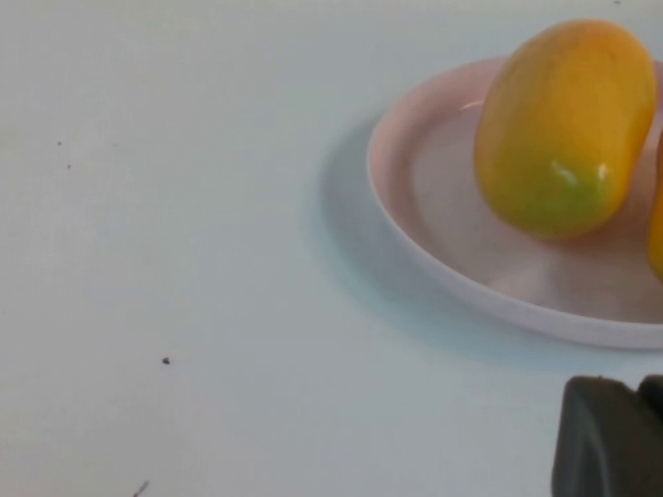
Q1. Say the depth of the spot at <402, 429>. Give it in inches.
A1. 10.3 inches

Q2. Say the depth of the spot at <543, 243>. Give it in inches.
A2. 12.9 inches

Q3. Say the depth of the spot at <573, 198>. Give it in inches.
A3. 11.1 inches

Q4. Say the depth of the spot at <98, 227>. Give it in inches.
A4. 13.5 inches

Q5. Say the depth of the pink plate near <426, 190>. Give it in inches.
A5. 14.0 inches

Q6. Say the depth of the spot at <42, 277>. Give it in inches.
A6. 12.5 inches

